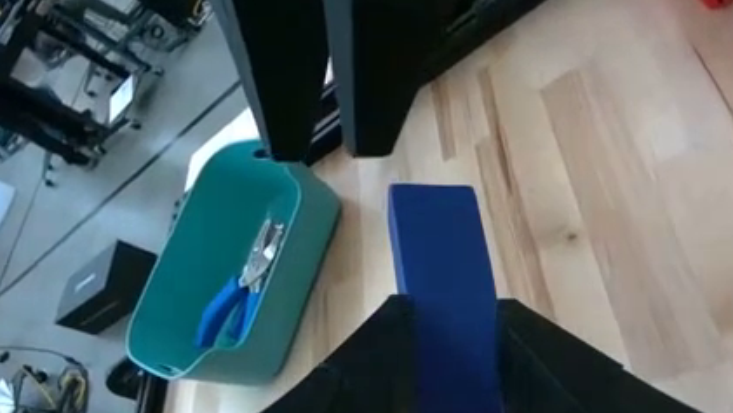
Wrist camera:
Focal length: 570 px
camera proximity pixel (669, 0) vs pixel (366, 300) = pixel (669, 0)
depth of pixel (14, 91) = 3.708 metres
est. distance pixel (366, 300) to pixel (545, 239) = 0.150 metres
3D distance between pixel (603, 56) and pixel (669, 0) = 0.051 metres
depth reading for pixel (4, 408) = 2.893 metres
